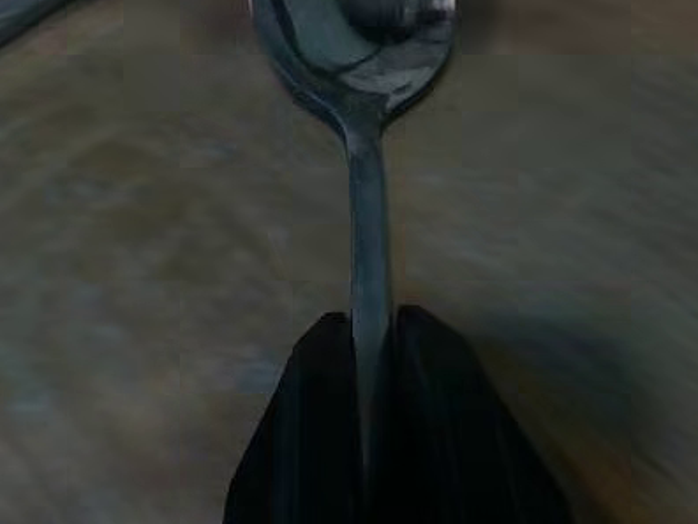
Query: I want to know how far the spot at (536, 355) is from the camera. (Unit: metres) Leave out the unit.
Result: 0.109
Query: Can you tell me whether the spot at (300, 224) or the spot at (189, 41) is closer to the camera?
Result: spot at (300, 224)
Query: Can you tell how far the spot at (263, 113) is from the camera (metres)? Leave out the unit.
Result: 0.138
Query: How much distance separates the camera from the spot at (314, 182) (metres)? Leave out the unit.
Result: 0.130
